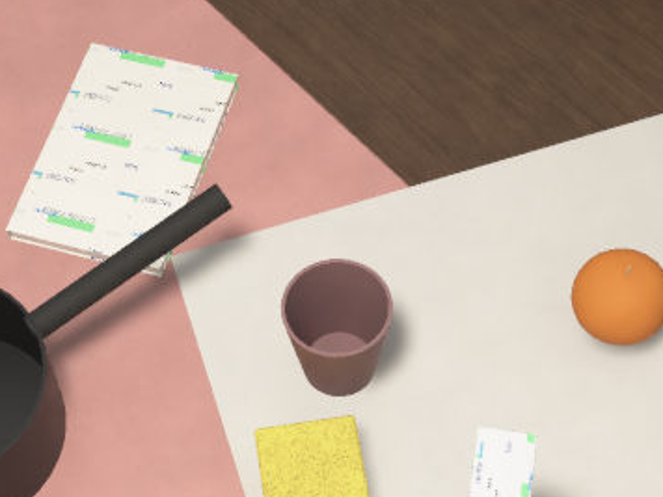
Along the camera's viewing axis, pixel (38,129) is 4.3 feet out.
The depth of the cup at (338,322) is 3.9 feet.
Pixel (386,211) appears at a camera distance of 4.2 feet.
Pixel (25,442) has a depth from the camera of 3.6 feet.
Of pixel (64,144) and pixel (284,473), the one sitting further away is pixel (64,144).
